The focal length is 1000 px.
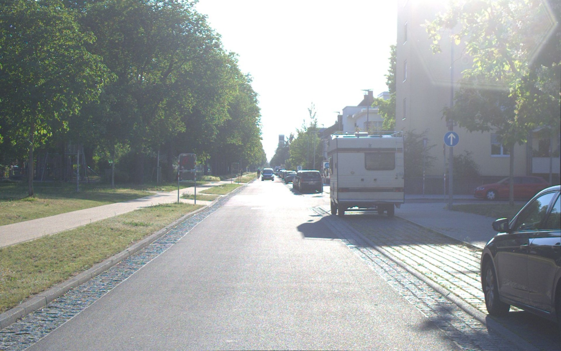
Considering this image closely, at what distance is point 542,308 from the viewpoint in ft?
30.2

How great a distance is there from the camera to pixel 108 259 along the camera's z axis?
17.1m

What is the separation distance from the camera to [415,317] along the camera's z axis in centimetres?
1087

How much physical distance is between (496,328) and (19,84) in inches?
1130

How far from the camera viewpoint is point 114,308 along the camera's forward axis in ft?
37.3

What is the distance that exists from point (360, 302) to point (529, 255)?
2930 mm

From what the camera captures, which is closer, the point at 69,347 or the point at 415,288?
the point at 69,347

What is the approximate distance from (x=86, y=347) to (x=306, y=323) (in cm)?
237

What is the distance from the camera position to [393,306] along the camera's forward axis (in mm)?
11755

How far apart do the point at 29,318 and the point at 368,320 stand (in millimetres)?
3572

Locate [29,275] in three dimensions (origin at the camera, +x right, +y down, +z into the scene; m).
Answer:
(-3.58, 1.47, 14.34)

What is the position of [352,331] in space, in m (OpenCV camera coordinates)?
(0.71, 1.53, 9.68)

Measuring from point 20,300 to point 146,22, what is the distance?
5118cm

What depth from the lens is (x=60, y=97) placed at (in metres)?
34.6

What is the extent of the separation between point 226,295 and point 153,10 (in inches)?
2051

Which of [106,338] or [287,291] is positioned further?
[287,291]

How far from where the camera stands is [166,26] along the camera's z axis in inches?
2485

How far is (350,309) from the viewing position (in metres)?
11.3

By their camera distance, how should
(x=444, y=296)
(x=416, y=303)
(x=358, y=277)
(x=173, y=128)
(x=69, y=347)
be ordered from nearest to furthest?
(x=69, y=347), (x=416, y=303), (x=444, y=296), (x=358, y=277), (x=173, y=128)

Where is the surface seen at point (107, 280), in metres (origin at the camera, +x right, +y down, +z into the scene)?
(-2.51, 1.58, 14.65)

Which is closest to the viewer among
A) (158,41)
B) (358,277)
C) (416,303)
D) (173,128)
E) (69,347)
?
(69,347)

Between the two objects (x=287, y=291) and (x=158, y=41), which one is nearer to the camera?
(x=287, y=291)

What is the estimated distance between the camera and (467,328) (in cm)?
1020
